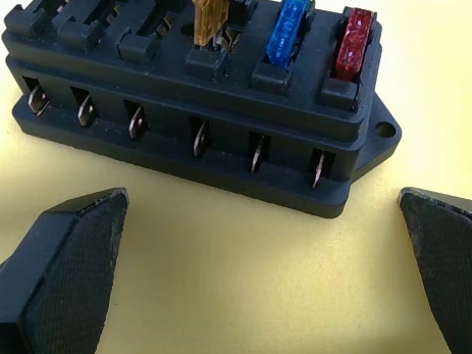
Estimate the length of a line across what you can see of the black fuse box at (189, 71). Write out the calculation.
Actual size ~ 10.4 cm
Opposite edges: (6, 20), (400, 131)
Size in the image = sqrt((400 - 6)**2 + (131 - 20)**2) = 409 px
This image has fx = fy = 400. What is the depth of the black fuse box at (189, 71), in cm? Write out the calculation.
Depth = focal length * actual size / size in the image = 400 * 10.4 / 409 = 10.2 cm
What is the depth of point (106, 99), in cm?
10.3
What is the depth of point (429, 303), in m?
0.089
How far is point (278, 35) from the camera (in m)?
0.090
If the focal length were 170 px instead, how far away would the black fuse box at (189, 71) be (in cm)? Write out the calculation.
Depth = focal length * actual size / size in the image = 170 * 10.4 / 409 = 4.3 cm
